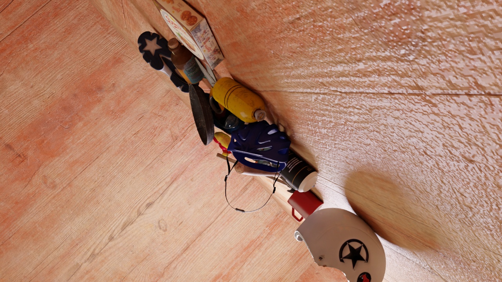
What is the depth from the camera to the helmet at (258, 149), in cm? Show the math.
Edge pixels: (261, 120), (249, 212)
Physical size across the view ≈ 23.1 cm
Apparent size = √((261 - 249)² + (212 - 120)²) = 93 px
Focal length ≈ 360 px
Depth = focal length · physical size / apparent size = 360 · 23.1 / 93 = 89.4 cm
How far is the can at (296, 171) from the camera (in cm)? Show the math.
Edge pixels: (287, 162), (315, 184)
Physical size across the view ≈ 9.9 cm
Apparent size = √((315 - 287)² + (184 - 162)²) = 36 px
Depth = focal length · physical size / apparent size = 360 · 9.9 / 36 = 99.0 cm
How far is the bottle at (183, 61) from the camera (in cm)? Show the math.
Edge pixels: (169, 39), (198, 82)
Physical size across the view ≈ 15.2 cm
Apparent size = √((198 - 169)² + (82 - 39)²) = 52 px
Depth = focal length · physical size / apparent size = 360 · 15.2 / 52 = 105.2 cm
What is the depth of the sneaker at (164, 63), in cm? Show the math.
Edge pixels: (153, 32), (182, 91)
Physical size across the view ≈ 24.6 cm
Apparent size = √((182 - 153)² + (91 - 32)²) = 66 px
Depth = focal length · physical size / apparent size = 360 · 24.6 / 66 = 134.2 cm
